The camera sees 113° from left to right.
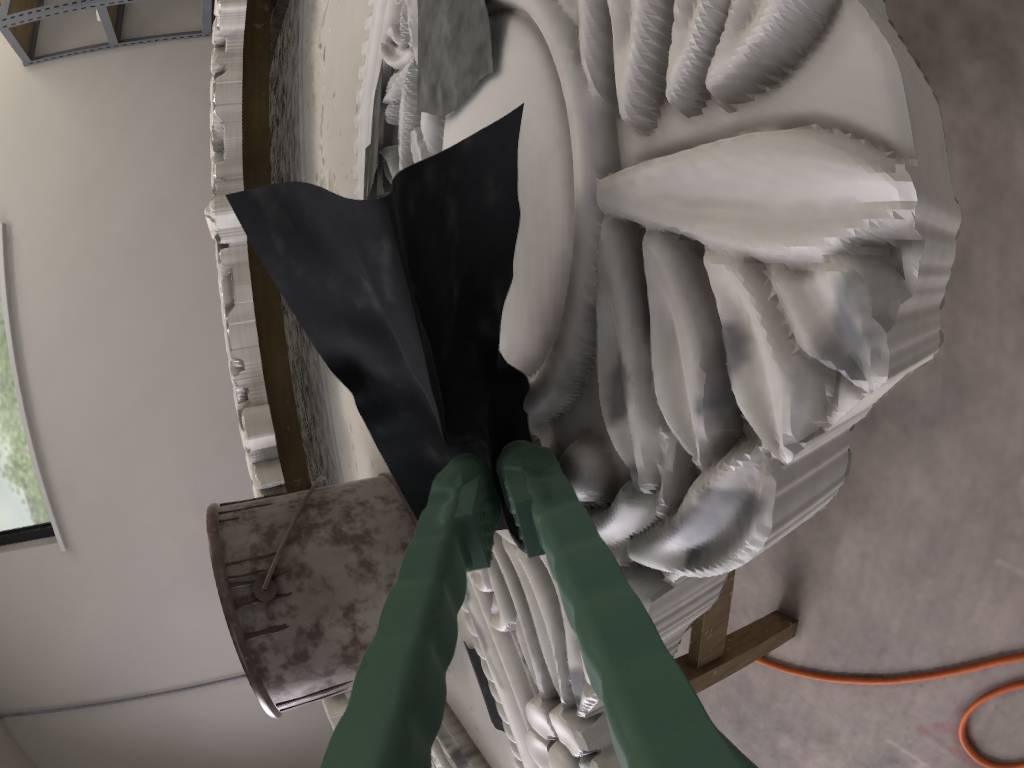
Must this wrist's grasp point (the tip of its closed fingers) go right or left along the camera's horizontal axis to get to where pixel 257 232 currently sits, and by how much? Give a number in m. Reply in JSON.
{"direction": "left", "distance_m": 0.054}

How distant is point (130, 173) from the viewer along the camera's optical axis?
5.219ft

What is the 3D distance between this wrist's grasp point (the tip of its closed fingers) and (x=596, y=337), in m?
0.060

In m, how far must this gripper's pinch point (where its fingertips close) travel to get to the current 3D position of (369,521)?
0.262

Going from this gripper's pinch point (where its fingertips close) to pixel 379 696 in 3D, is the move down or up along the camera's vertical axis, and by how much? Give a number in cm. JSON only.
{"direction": "down", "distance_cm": 1.8}

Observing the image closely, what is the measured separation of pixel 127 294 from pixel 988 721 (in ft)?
9.198

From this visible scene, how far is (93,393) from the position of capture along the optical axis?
1.640 m

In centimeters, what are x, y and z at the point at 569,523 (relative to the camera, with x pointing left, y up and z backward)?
(-1.3, -3.2, -11.7)

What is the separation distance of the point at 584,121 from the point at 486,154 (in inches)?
1.15

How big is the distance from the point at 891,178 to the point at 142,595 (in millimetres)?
2650

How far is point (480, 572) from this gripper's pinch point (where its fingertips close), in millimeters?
98

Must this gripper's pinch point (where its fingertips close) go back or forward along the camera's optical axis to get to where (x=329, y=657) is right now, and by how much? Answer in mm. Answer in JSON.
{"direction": "forward", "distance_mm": 171}

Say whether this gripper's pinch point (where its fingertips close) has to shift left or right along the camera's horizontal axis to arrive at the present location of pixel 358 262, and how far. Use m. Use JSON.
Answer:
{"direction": "left", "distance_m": 0.033}

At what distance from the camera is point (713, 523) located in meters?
0.117

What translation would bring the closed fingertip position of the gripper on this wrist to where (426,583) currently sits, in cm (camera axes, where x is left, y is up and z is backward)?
(1.4, -0.9, 6.5)

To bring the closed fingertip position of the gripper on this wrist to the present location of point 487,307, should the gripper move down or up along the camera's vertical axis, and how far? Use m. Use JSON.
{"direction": "up", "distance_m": 0.057}

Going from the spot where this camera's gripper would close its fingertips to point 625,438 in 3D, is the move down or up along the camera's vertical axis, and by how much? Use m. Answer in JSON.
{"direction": "up", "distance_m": 0.018}

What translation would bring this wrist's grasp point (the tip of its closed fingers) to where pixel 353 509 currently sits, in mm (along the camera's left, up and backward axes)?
(125, -69, -232)

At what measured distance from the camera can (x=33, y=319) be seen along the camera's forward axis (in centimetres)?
145.9

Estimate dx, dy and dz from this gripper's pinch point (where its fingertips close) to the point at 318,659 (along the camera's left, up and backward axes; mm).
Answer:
(142, -174, -166)
